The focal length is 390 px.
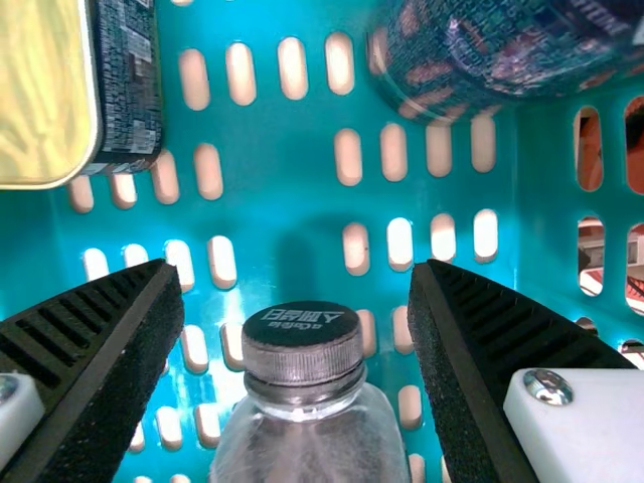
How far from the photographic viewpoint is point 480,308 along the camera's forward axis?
98 millimetres

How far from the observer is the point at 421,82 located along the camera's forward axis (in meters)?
0.11

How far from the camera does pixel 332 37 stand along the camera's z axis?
14.8 centimetres

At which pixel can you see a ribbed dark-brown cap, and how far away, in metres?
[303, 352], 0.111 metres

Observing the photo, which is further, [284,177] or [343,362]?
[284,177]

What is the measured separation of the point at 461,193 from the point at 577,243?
0.04 metres

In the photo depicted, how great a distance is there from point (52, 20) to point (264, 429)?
0.421 feet

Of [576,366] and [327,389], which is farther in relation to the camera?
[327,389]

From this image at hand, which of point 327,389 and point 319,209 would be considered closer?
point 327,389

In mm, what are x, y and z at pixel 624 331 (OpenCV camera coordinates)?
(91, 29, 116)

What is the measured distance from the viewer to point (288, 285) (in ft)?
0.54

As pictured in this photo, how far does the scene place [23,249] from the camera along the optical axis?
0.478ft

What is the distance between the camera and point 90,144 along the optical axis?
0.345 ft

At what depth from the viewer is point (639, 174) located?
11.0cm

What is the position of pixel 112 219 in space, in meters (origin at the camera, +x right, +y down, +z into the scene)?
(-0.086, -0.006, 0.160)

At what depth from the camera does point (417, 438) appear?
0.591 feet

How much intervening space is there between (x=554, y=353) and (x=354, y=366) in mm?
58

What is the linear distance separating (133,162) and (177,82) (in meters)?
0.04
